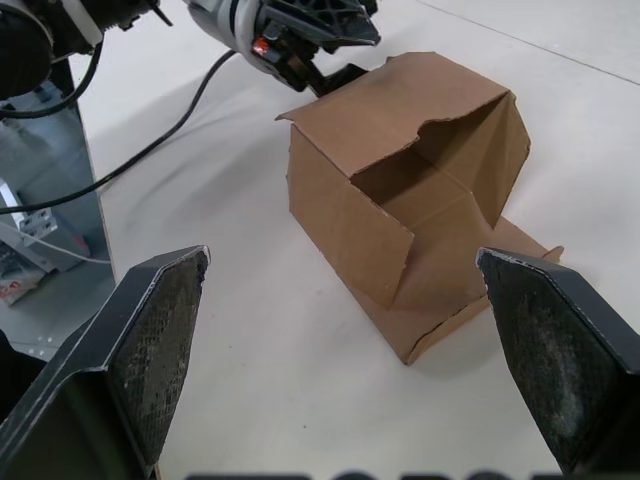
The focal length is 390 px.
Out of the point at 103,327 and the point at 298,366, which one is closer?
the point at 103,327

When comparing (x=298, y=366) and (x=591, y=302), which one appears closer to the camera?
(x=591, y=302)

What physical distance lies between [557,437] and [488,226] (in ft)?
0.546

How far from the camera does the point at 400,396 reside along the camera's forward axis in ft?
0.594

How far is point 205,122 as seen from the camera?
34.9cm

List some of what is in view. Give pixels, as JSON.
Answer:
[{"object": "box", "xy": [400, 170]}]

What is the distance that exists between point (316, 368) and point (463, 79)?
173 mm

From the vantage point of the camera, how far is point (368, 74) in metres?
0.231

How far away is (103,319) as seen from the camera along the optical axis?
0.211 feet

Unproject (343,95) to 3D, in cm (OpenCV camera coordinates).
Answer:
(1.3, -7.9, 21.7)

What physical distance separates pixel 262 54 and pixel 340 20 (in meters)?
0.053

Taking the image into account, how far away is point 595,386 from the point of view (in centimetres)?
6.1

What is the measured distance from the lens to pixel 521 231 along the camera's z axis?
21.6cm

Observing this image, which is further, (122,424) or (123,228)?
(123,228)

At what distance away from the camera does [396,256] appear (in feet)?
0.581

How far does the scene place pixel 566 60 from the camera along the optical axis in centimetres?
30.5

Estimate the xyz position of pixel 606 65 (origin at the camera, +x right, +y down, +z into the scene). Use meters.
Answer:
(0.215, -0.130, 0.291)

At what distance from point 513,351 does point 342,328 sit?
0.414 ft
